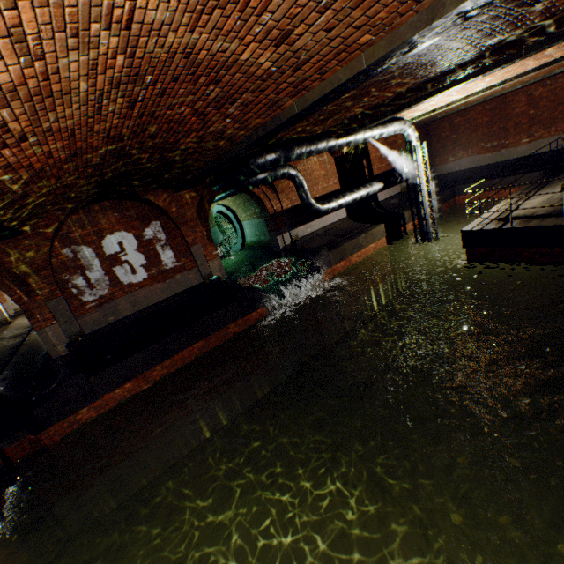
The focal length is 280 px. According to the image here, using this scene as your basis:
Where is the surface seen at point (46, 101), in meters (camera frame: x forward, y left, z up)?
(2.65, 2.22, 1.70)

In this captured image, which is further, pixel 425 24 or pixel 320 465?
pixel 320 465

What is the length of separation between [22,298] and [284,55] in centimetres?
1057

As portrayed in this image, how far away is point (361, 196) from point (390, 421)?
9742 mm

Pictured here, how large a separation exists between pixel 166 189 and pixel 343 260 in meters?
8.28

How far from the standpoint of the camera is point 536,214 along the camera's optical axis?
921cm

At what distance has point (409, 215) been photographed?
53.7 ft

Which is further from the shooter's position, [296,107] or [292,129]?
[292,129]

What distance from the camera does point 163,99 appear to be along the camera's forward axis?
346cm

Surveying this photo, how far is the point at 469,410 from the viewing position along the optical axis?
31.2 ft

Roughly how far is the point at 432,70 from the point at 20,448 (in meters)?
13.8

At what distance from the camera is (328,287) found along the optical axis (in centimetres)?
1331

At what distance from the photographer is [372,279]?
15.1m

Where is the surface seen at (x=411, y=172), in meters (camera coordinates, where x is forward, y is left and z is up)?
(13.08, -6.03, 5.09)

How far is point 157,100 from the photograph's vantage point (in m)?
3.44

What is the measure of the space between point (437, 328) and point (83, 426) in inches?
571

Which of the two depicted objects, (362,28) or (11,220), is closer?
(362,28)

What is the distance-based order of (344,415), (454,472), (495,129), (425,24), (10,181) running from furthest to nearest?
(495,129) > (344,415) > (454,472) > (10,181) > (425,24)

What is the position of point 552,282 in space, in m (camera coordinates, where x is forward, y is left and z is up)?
(8.91, -8.57, -0.01)

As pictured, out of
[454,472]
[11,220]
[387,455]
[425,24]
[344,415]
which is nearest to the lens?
[425,24]

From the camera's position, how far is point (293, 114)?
14.0 ft

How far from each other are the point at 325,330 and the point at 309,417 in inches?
157

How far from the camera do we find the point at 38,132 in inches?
125
